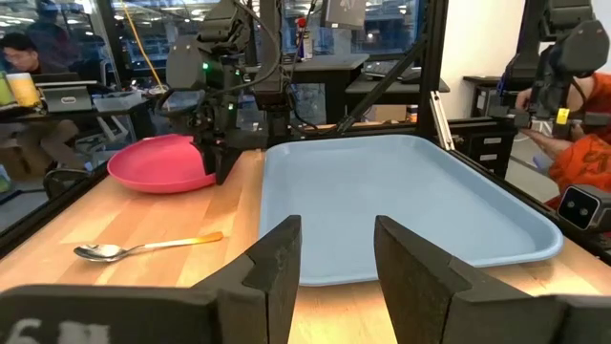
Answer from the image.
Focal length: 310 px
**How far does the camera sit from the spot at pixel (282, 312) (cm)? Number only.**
7.6

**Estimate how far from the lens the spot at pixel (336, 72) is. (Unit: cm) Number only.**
108.0

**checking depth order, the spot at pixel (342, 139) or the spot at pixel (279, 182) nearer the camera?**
spot at pixel (279, 182)

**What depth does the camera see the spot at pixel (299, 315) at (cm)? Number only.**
28.5

